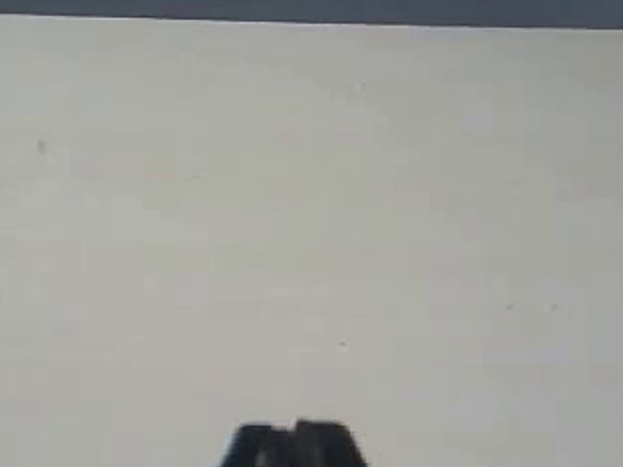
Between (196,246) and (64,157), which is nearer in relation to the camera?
(196,246)

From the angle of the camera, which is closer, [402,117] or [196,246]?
[196,246]

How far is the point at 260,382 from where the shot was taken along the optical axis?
1.238 feet

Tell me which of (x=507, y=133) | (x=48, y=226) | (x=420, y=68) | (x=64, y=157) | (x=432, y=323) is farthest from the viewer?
(x=420, y=68)

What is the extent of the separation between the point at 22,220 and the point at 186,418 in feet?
0.494

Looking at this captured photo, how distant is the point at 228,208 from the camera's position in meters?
0.476

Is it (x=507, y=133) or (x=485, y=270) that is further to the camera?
(x=507, y=133)

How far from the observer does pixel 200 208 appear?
47.4 centimetres

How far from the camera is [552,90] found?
0.607m

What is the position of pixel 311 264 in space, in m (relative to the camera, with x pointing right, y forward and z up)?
(0.000, 0.443, -0.014)

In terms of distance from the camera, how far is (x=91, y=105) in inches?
21.79

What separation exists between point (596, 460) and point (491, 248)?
13.1 cm

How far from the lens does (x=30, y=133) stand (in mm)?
522

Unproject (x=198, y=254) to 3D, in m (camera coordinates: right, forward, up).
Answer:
(-0.051, 0.443, -0.009)

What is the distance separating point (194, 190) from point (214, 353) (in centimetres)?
12.2

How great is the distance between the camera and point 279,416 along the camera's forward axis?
0.363m

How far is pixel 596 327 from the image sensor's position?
1.377 feet

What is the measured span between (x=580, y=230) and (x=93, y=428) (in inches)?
10.10

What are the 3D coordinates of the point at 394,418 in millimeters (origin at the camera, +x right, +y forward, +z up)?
(31, 366, -69)

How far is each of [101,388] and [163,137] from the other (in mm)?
195

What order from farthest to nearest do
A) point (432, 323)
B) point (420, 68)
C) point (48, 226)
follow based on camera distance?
point (420, 68) > point (48, 226) > point (432, 323)

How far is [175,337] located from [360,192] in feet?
0.471

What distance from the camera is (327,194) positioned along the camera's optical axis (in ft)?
1.614
